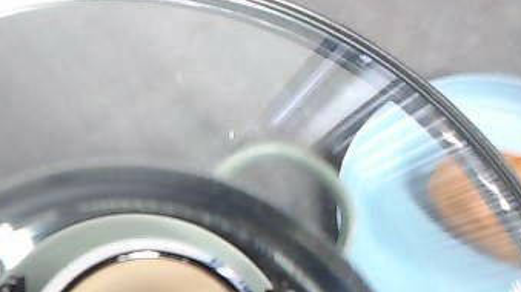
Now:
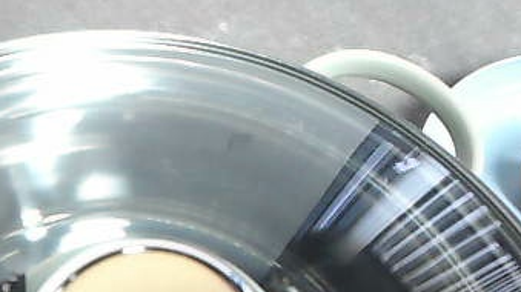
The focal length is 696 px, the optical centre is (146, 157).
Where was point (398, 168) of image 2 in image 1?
moved
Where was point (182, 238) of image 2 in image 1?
out of view
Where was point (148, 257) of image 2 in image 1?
moved
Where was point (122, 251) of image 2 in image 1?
moved
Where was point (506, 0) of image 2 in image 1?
[422, 20]
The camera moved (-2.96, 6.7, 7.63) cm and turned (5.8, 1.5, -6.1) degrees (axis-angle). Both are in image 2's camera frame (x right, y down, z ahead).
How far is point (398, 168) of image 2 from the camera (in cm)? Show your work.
Same point in image 1: it moved, so can't triangulate
Estimated depth ≈ 19.5 cm
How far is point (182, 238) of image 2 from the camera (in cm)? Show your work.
Same point in image 1: out of view, so can't triangulate
Estimated depth ≈ 21.0 cm
